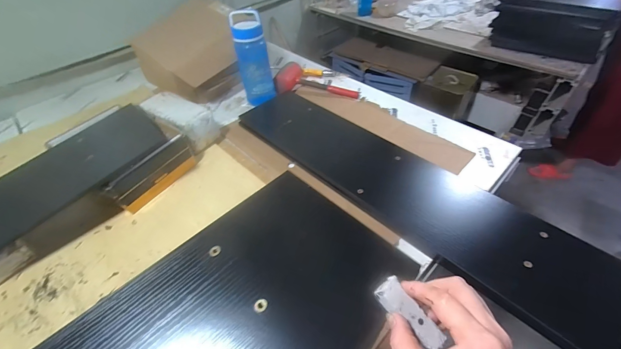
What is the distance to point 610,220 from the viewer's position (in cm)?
171.1

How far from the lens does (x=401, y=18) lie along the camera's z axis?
1473mm

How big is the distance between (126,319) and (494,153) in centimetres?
88.1

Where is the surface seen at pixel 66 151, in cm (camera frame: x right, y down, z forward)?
(-63.7, -6.0, 74.7)

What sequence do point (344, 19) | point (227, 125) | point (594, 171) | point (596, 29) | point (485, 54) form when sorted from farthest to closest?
point (594, 171) → point (344, 19) → point (485, 54) → point (596, 29) → point (227, 125)

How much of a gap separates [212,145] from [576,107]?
261.0 cm

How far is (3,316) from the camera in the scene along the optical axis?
1.765ft

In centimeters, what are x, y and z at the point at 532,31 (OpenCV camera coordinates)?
(87.8, -56.9, 112.4)

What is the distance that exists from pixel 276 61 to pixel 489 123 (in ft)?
4.52

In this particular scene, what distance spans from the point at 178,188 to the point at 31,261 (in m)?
0.32

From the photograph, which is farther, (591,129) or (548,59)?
(591,129)

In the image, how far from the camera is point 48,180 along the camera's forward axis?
78.3 cm

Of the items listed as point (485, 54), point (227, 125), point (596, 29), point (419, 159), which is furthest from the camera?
point (485, 54)

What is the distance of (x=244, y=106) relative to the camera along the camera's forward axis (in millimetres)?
1006

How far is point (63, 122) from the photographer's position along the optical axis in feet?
3.09

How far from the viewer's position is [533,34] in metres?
1.12

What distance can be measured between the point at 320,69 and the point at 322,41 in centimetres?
90.9

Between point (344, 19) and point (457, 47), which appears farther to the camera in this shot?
point (344, 19)

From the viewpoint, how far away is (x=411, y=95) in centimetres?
168.1

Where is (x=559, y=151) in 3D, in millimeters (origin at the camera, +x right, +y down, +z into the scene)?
(1611, -152, 1845)

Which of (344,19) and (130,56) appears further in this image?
(344,19)

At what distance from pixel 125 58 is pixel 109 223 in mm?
863

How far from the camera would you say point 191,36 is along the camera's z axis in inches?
40.06
